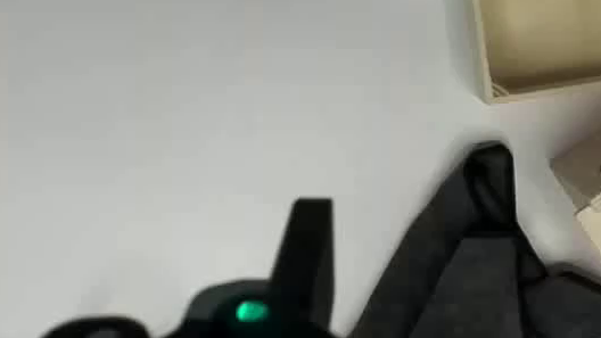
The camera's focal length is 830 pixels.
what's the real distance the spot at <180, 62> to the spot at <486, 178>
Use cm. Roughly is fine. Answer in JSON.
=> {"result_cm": 23}
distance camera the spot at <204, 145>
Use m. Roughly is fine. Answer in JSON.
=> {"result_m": 0.62}
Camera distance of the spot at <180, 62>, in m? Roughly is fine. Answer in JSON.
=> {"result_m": 0.61}
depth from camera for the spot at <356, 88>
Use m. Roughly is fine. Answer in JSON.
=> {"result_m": 0.60}
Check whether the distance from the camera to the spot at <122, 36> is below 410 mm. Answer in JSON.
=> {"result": false}
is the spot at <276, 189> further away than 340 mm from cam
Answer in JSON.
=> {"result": true}
